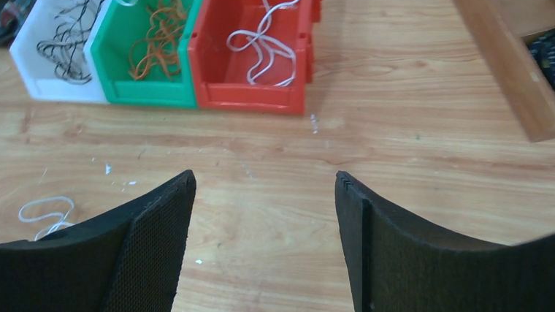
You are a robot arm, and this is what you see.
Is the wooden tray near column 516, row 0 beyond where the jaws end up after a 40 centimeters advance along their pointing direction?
no
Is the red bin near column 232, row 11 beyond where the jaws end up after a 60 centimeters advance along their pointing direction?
no
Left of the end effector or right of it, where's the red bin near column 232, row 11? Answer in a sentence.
I'm going with left.
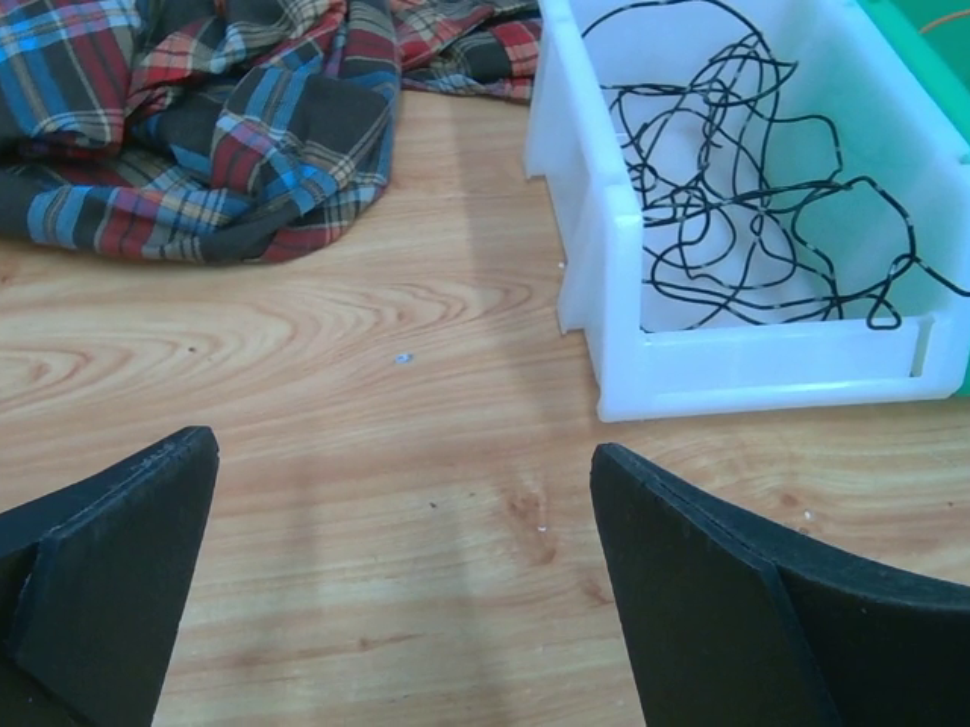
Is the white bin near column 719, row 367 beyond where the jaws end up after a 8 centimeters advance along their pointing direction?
no
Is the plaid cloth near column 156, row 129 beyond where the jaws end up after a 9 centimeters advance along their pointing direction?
yes
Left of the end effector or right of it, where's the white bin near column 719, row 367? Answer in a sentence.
I'm going with right.
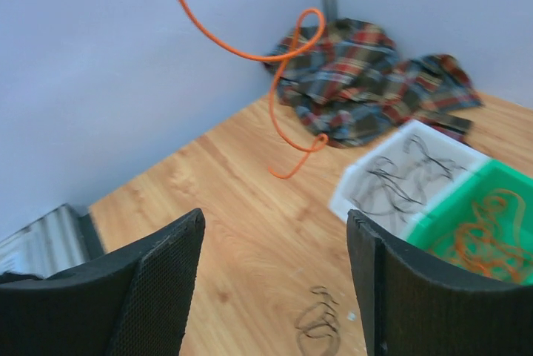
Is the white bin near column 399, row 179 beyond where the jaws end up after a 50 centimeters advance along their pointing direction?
no
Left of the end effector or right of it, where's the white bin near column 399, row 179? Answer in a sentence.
I'm going with right.
